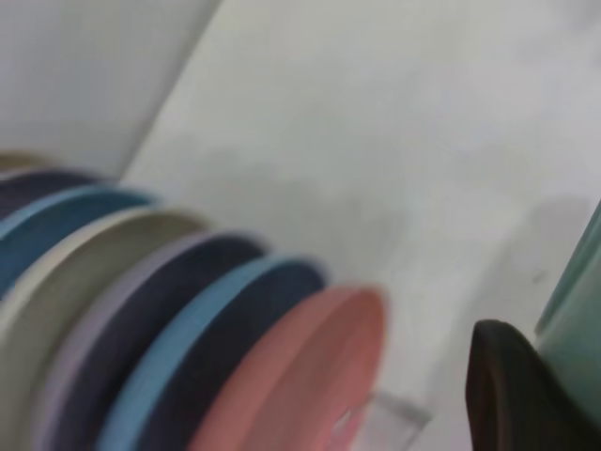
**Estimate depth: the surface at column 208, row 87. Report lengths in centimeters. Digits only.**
52.6

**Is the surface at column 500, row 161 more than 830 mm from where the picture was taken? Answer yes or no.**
no

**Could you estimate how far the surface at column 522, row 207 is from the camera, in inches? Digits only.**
17.1

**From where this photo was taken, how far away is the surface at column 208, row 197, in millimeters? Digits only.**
488

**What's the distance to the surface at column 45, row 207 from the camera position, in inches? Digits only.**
11.8

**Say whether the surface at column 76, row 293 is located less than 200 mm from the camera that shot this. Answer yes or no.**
no

